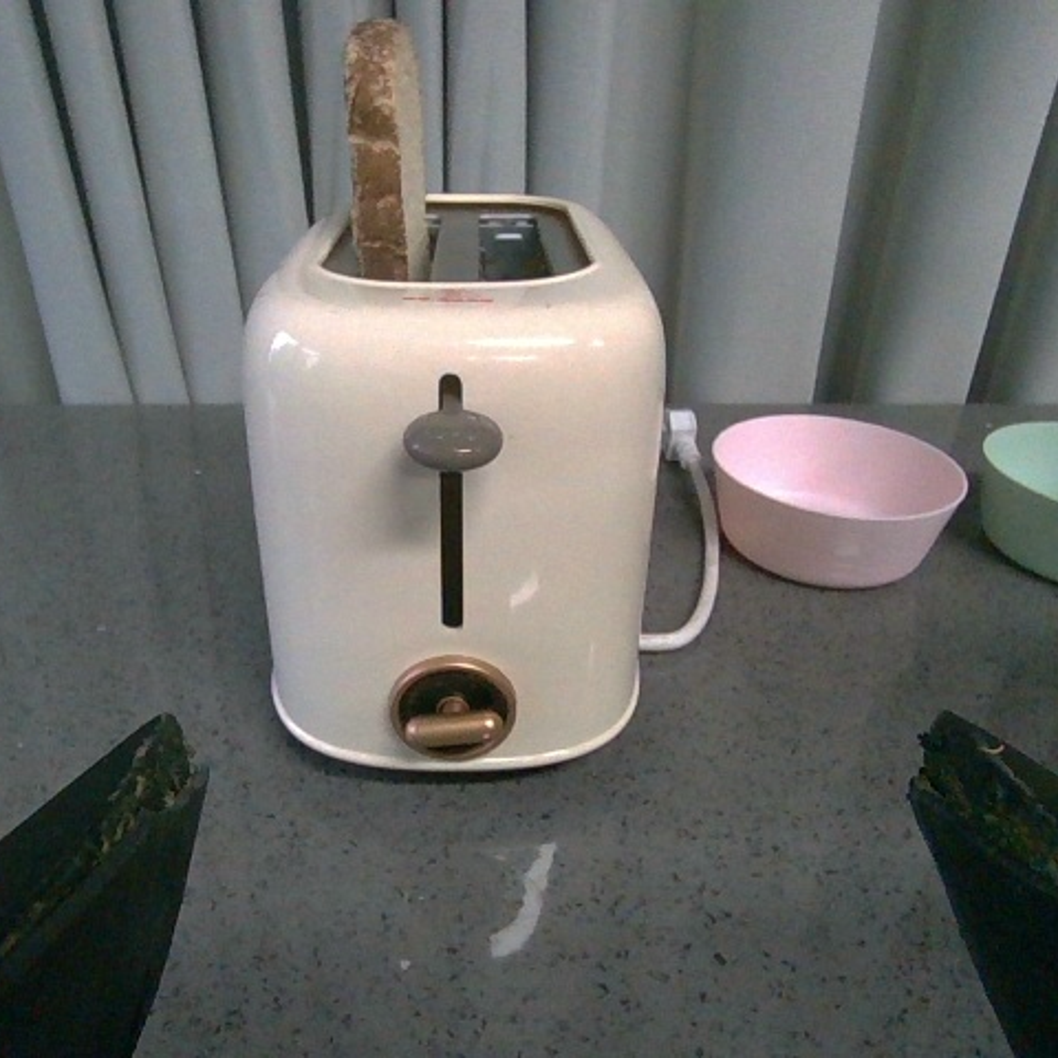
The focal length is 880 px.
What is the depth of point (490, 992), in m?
0.23
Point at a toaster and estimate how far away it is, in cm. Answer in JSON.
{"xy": [455, 428], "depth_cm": 21.0}
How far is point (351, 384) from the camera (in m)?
0.23
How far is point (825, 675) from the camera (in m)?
0.35
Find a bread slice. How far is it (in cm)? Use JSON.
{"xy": [382, 67], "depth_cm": 27.6}
